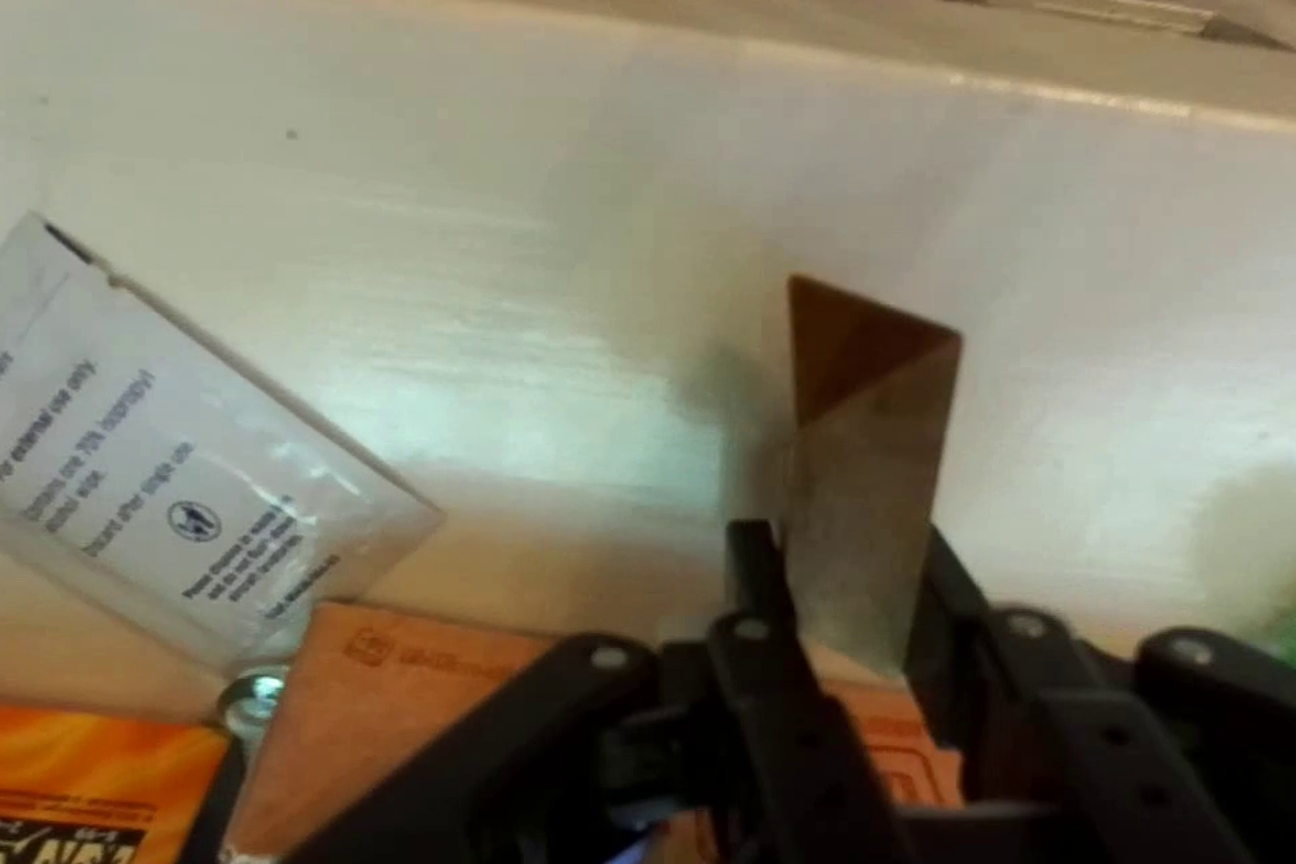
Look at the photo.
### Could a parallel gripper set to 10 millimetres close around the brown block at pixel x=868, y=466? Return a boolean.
False

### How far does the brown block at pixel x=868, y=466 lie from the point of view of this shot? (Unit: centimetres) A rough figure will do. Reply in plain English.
Seen from the camera, the brown block at pixel x=868, y=466 lies at a depth of 13 centimetres.

